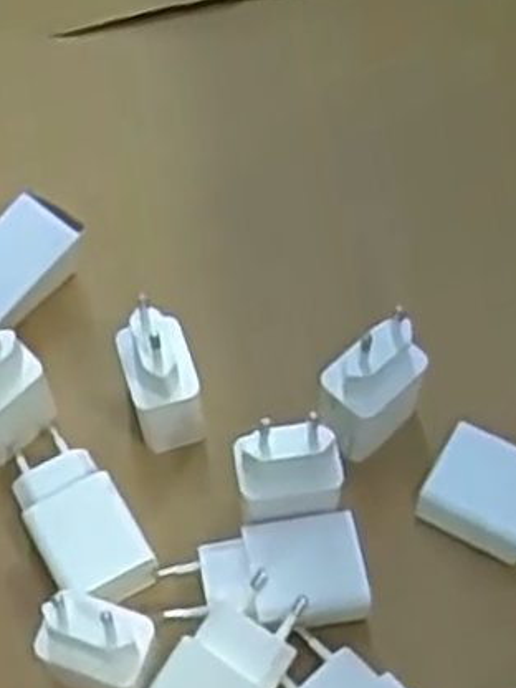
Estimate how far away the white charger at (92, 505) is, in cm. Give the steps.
Endpoints: (50, 429), (141, 590)
Actual size ≈ 7.5 cm
Size in pixels = sqrt((141 - 50)^2 + (590 - 429)^2) = 185 px
Focal length ≈ 1150 px
Distance from the camera = focal length * actual size / size in pixels = 1150 * 7.5 / 185 = 46.6 cm
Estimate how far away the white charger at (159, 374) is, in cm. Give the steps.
Endpoints: (140, 296), (185, 445)
Actual size ≈ 6.4 cm
Size in pixels = sqrt((185 - 140)^2 + (445 - 296)^2) = 156 px
Distance from the camera = focal length * actual size / size in pixels = 1150 * 6.4 / 156 = 47.2 cm
